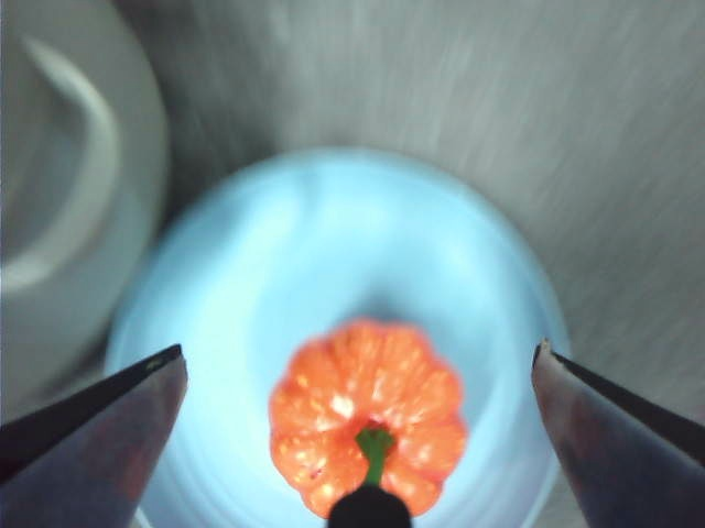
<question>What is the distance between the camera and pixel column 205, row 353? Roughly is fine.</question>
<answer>245 millimeters.</answer>
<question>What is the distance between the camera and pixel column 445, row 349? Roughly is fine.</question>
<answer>243 millimeters.</answer>
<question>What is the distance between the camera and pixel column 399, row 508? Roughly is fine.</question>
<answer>78 millimeters.</answer>
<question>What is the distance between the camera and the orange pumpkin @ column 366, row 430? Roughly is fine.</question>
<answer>182 millimeters.</answer>
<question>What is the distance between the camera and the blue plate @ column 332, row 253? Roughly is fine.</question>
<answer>254 millimeters.</answer>
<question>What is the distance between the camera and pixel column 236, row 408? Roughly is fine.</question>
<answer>241 millimeters.</answer>
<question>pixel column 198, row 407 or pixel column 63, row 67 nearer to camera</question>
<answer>Pixel column 63, row 67.</answer>
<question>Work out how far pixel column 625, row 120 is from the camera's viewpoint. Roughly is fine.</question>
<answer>267 millimeters.</answer>
